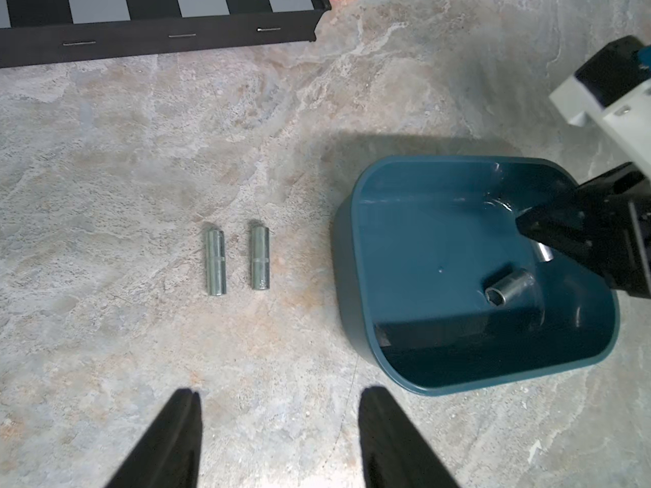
side-to-side offset of the thin socket near (258, 233) from fingertips
No need to be exact. Spell it out.
=> left: two centimetres
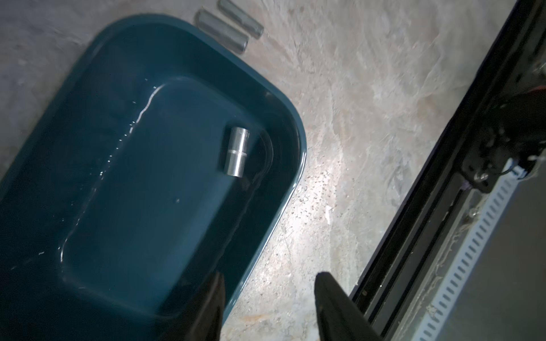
side-to-side offset of the outer socket near (237, 145) from fingertips
No need to be exact. Spell it out.
=> left: three centimetres
